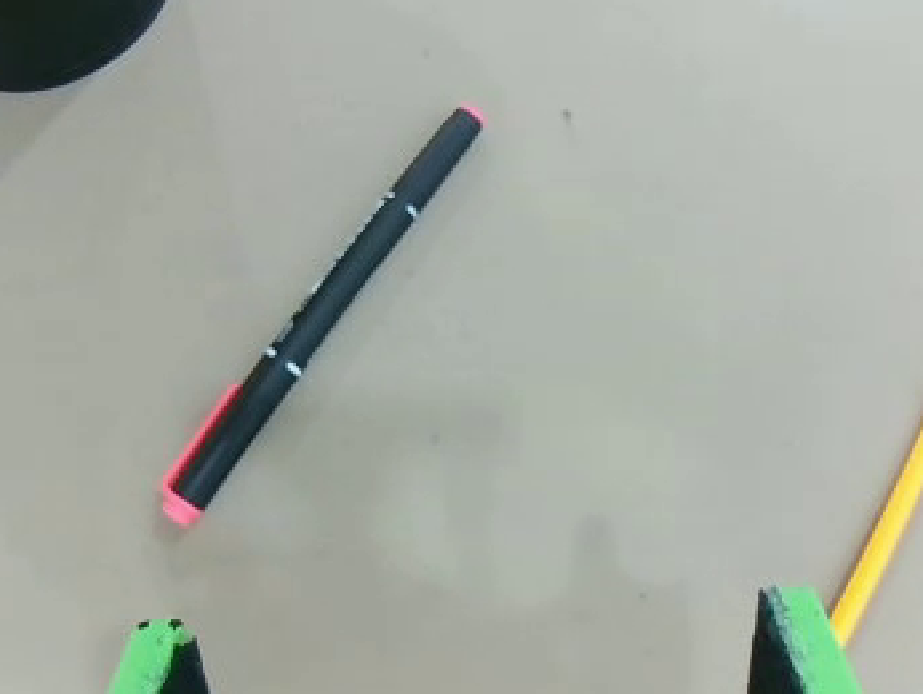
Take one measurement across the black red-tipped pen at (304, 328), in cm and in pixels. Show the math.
Physical size ≈ 13.0 cm
Edges: (168, 516), (466, 108)
Size in the image = √((466 - 168)² + (516 - 108)²) = 505 px
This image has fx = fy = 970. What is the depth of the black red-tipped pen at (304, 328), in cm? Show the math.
Distance from the camera = focal length × physical size / size in the image = 970 × 13.0 / 505 = 25.0 cm
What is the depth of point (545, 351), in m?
0.255
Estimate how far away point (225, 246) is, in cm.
24.6
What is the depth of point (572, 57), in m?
0.263
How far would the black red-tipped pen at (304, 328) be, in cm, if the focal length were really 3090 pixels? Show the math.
Distance from the camera = focal length × physical size / size in the image = 3090 × 13.0 / 505 = 79.5 cm
